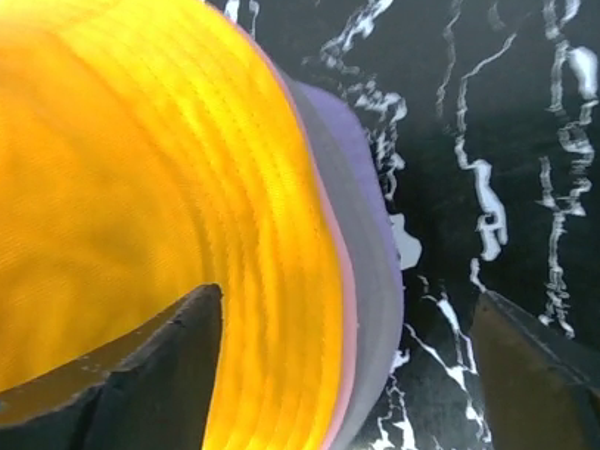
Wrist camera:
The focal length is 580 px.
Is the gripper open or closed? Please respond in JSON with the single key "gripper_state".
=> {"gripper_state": "open"}
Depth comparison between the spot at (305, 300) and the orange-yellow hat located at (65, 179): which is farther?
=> spot at (305, 300)
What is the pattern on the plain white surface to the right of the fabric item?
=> The surface is not plain white; it is black with white, marble-like veins.
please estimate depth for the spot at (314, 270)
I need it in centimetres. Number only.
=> 18.9
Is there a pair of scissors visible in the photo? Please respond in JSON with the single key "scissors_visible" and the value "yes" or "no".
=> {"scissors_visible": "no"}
